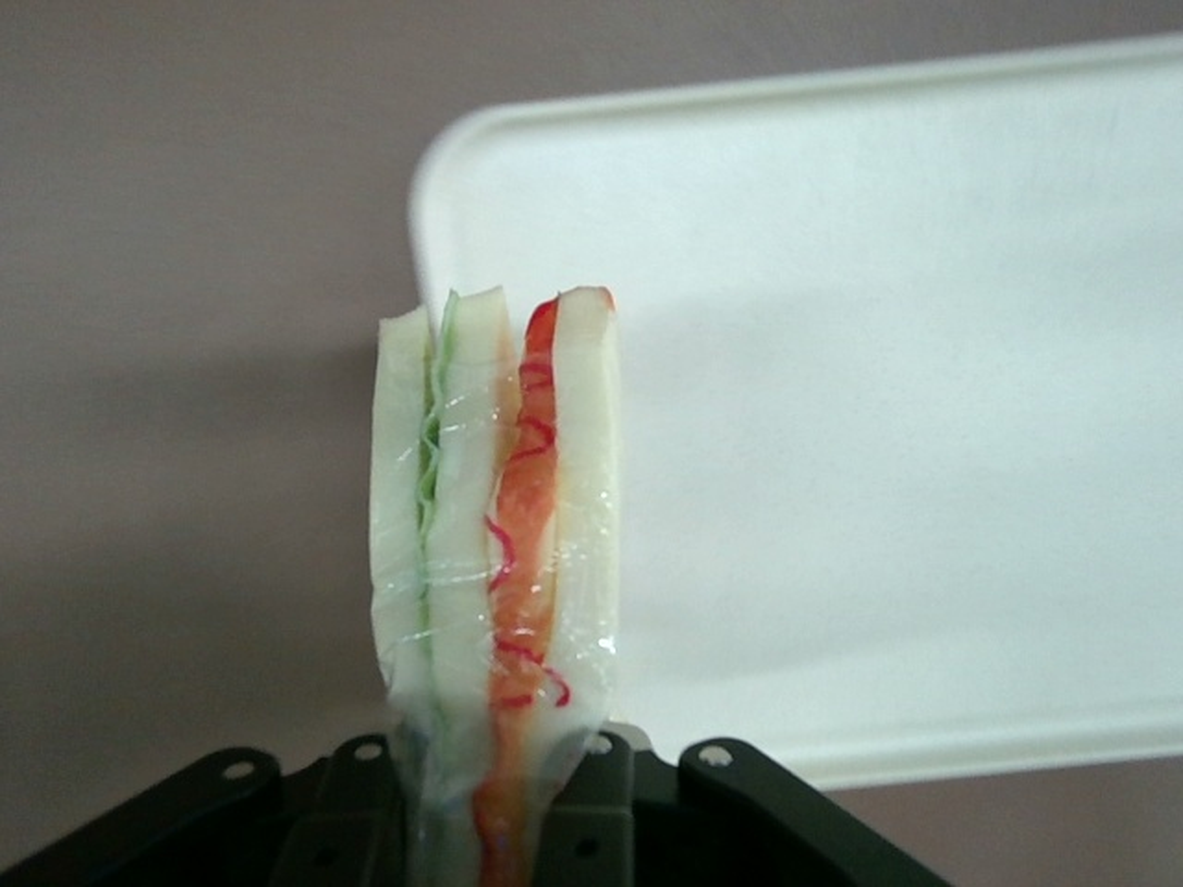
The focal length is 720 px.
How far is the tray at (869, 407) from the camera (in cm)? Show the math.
Actual size: about 28.0 cm
Edge pixels: (791, 78), (863, 784)
Apparent size = sqrt((863 - 791)^2 + (784 - 78)^2) = 710 px
Depth = focal length * actual size / apparent size = 720 * 28.0 / 710 = 28.4 cm
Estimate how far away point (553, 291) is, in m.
0.25
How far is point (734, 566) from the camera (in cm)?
27.9
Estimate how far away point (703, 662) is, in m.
0.29
